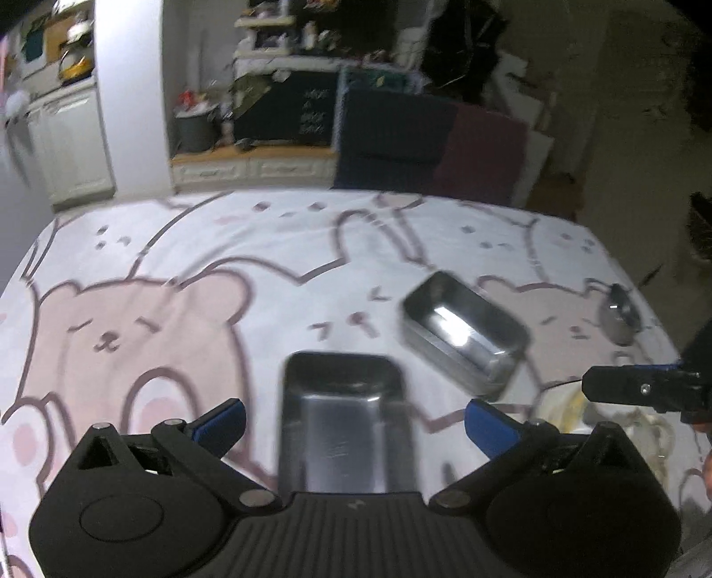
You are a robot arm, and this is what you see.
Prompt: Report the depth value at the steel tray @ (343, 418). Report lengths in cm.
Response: approximately 29.6 centimetres

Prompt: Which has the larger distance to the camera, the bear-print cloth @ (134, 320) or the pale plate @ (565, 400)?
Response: the bear-print cloth

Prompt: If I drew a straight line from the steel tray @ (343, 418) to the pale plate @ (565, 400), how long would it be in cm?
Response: approximately 21.3 centimetres

